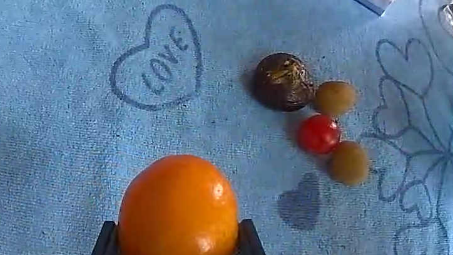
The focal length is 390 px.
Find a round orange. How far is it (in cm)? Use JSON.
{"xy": [178, 225], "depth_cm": 10.3}
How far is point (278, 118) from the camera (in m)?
0.247
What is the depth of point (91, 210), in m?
0.201
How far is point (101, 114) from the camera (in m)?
0.222
